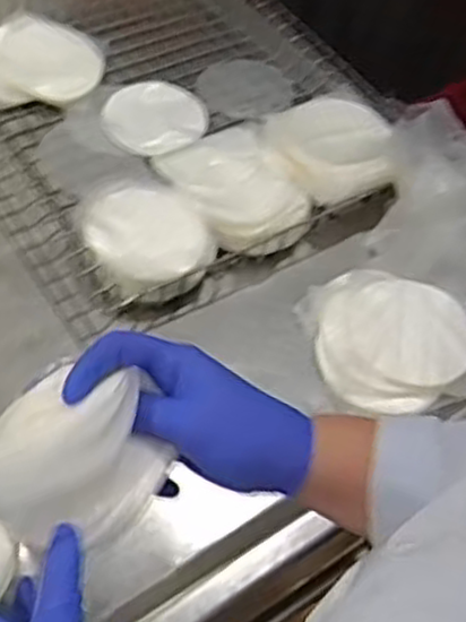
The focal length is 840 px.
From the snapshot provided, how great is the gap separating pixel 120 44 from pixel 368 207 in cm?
39.4

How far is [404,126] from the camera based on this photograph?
941mm

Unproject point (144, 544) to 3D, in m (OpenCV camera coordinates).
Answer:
(-0.073, 0.188, 0.693)

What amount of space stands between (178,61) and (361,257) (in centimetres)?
38.1

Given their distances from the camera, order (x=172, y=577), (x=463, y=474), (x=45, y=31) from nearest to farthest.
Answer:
(x=463, y=474), (x=172, y=577), (x=45, y=31)

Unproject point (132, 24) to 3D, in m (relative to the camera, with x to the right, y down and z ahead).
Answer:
(-0.135, -0.387, 1.098)

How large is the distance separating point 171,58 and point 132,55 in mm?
51

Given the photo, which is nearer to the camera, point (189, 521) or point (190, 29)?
point (189, 521)

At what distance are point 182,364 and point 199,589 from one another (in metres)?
0.257

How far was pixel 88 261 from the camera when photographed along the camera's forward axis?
2.624 feet

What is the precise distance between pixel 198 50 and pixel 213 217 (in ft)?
1.086

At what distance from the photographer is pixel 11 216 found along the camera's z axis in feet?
2.895

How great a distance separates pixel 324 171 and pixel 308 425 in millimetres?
475

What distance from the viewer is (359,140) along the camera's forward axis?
93.6 centimetres

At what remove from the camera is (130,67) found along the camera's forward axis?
105.7 cm

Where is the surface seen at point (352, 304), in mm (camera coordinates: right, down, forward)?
(117, -8, 850)

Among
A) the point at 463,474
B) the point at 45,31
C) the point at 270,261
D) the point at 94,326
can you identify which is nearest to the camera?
the point at 463,474

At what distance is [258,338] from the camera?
2.799ft

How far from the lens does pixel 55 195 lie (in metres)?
0.906

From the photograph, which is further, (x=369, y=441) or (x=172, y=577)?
(x=172, y=577)

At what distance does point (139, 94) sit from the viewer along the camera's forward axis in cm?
100.5

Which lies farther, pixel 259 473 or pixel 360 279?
pixel 360 279

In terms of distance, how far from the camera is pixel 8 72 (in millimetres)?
961
